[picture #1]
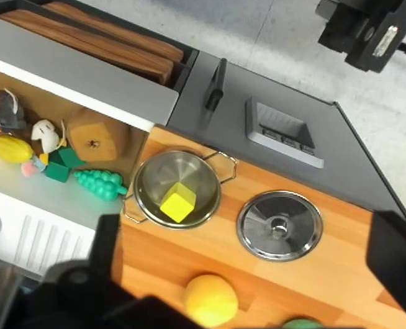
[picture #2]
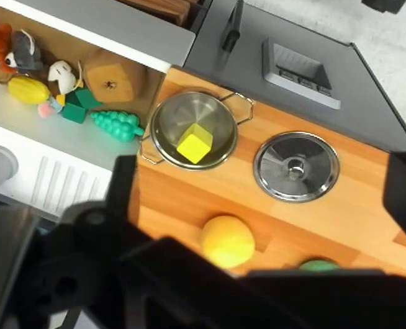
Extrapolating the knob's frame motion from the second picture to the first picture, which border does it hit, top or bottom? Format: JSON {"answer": "bottom"}
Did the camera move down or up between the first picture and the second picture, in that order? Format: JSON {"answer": "down"}
